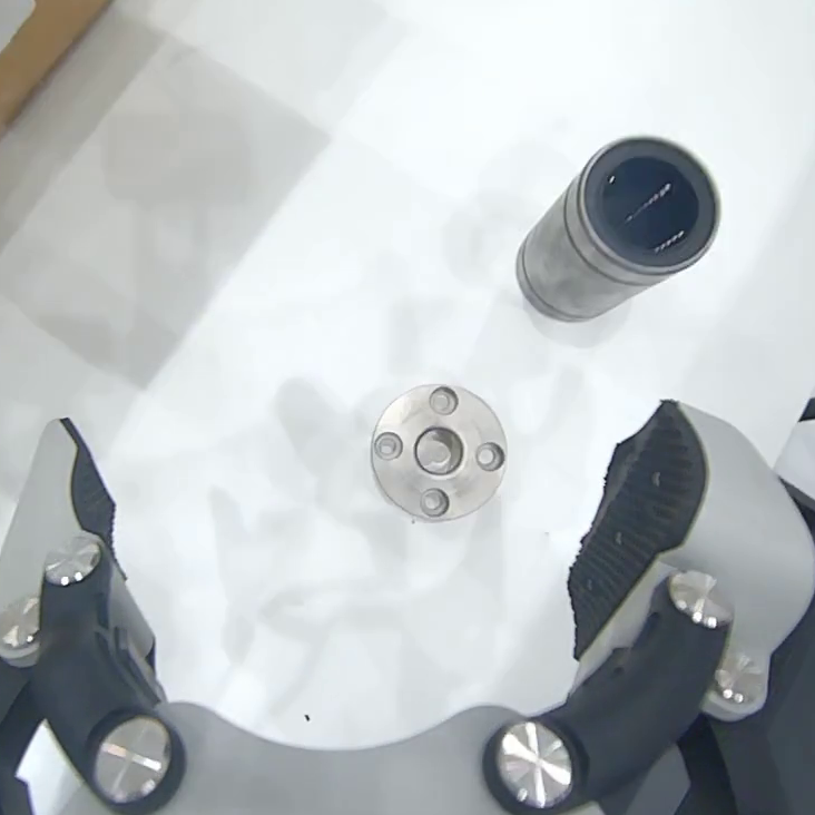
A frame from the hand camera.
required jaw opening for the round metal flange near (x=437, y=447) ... 5.7 cm
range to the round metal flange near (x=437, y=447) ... 22.8 cm
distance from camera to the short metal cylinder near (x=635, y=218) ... 20.3 cm
